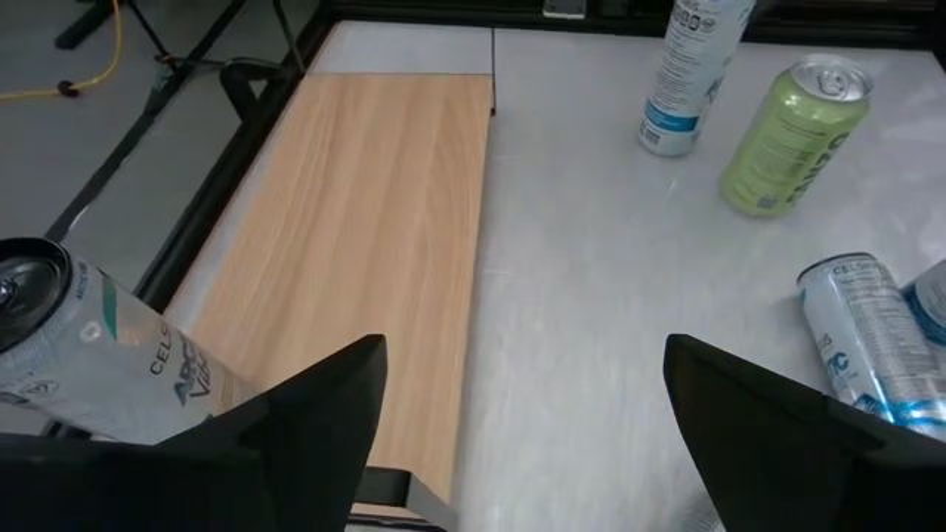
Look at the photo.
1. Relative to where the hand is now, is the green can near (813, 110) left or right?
Right, I think.
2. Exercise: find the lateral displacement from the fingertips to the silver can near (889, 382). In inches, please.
Around 9.5 inches to the right.
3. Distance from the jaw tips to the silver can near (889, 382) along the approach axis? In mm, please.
Something like 152 millimeters.
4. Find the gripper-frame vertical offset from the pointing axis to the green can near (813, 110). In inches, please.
Go 1.9 inches up.
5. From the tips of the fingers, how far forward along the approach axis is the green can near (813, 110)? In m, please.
That'd be 0.256 meters.
